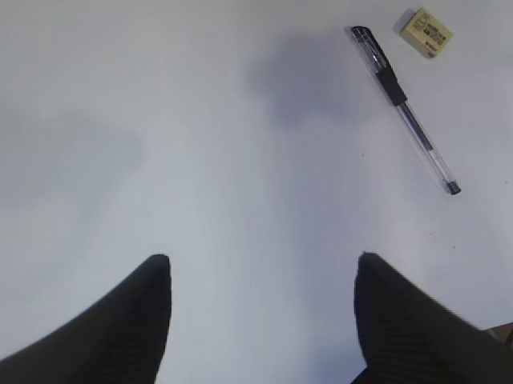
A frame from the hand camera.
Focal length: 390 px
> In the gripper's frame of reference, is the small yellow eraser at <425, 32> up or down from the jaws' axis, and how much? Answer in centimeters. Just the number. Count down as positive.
-7
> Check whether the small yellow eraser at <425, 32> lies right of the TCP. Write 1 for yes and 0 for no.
1
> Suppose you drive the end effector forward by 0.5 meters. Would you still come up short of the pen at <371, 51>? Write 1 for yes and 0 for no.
0
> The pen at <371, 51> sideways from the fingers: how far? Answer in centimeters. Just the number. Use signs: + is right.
+8
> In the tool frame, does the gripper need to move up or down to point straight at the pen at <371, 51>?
up
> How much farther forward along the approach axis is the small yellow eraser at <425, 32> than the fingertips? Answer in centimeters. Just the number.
22
